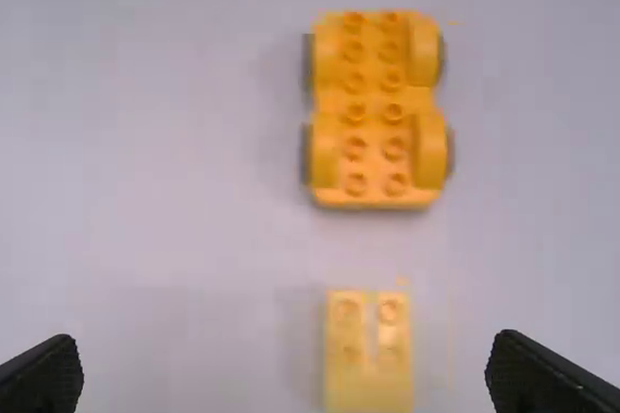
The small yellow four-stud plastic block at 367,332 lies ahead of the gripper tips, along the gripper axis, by 52 mm.
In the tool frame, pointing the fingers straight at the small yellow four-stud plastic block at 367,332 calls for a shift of 31 mm to the right and 42 mm down.
